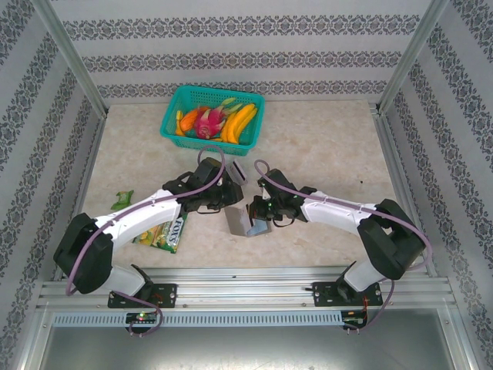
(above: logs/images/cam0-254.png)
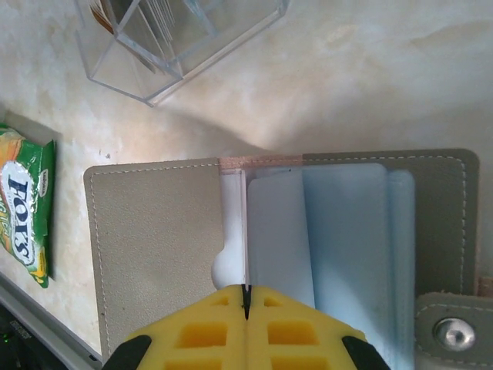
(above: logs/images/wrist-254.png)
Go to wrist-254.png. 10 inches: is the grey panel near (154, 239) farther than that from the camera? No
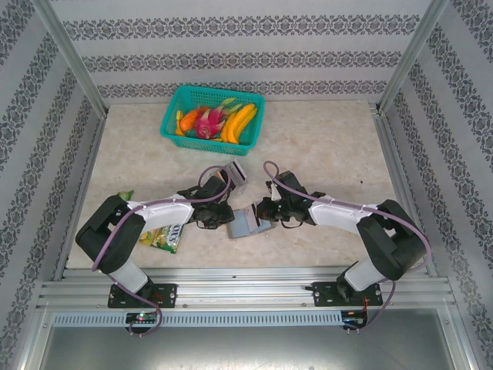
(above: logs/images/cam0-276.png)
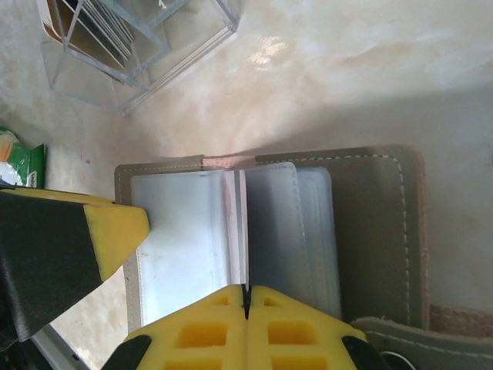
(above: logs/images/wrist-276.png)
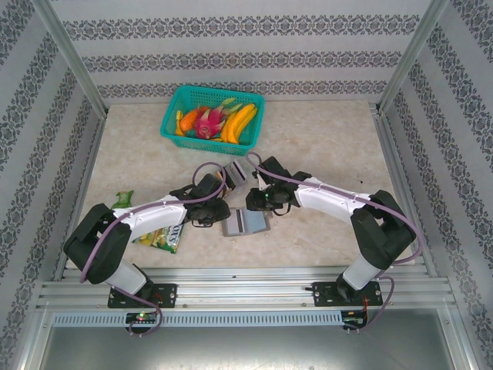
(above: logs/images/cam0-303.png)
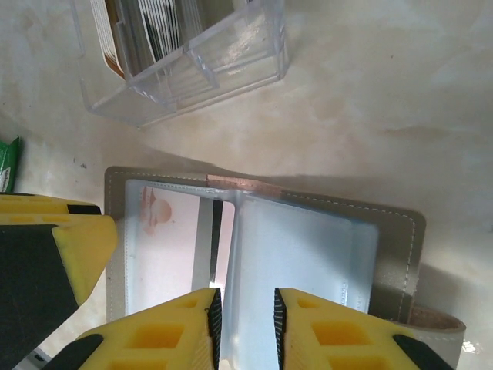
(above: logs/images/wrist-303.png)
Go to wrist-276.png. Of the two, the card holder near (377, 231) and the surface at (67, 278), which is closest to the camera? Pretty sure it's the card holder near (377, 231).
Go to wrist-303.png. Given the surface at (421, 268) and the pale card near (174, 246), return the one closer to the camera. The surface at (421, 268) sits closer.
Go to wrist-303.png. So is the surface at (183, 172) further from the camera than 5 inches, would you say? Yes
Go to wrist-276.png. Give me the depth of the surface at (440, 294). Somewhere near 3.7 inches.
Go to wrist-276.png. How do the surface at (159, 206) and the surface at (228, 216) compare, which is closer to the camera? The surface at (228, 216) is in front.
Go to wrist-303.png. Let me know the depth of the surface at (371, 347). Somewhere near 2.3 inches.
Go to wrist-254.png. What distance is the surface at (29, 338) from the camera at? That's 13.2 inches.
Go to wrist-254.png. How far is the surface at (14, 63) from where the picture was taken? That's 10.5 inches.
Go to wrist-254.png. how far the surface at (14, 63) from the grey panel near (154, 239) Close to 10.0 inches.
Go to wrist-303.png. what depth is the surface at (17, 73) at That's 8.8 inches.
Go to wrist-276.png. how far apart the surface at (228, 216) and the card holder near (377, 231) Close to 2.3 inches.
